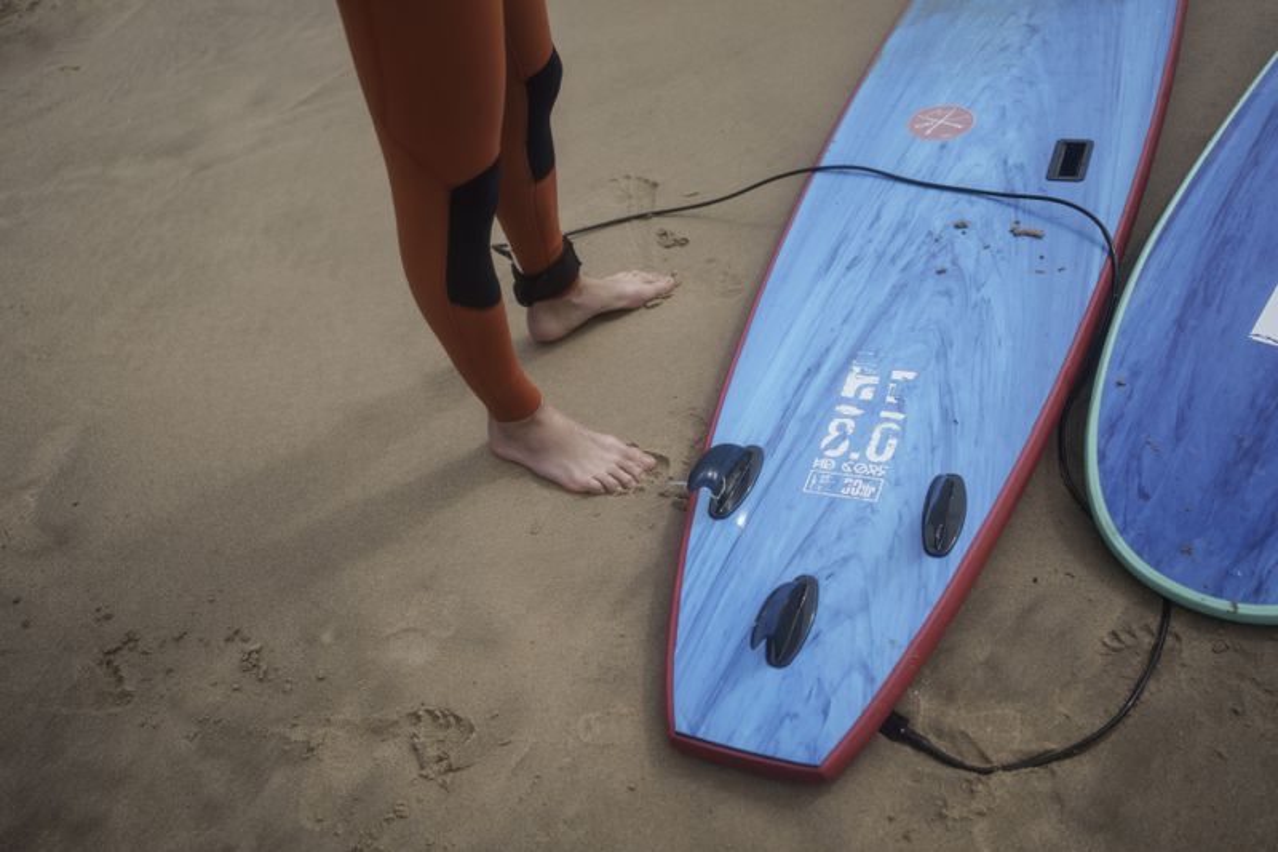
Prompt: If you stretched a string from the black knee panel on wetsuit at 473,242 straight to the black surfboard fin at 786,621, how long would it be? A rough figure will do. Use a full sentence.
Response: The black surfboard fin at 786,621 lies at a distance from the black knee panel on wetsuit at 473,242 of about 0.7 meters.

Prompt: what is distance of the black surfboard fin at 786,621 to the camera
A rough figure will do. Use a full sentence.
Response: From the viewpoint of this photo, the black surfboard fin at 786,621 is 2.0 meters away.

